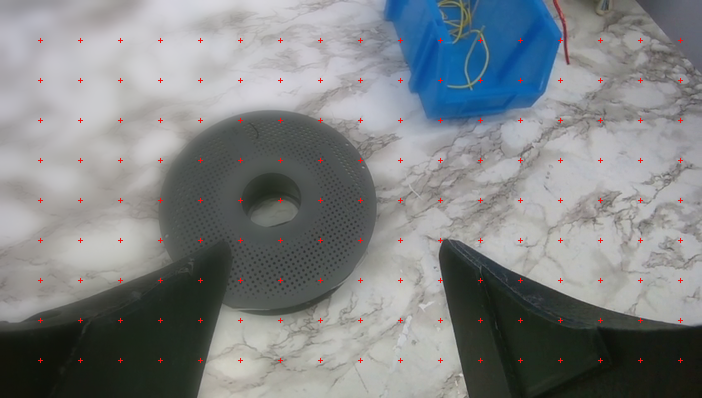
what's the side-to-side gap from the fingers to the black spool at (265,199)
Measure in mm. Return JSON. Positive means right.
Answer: {"right_mm": -89}
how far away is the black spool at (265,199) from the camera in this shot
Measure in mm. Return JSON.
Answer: {"result_mm": 394}
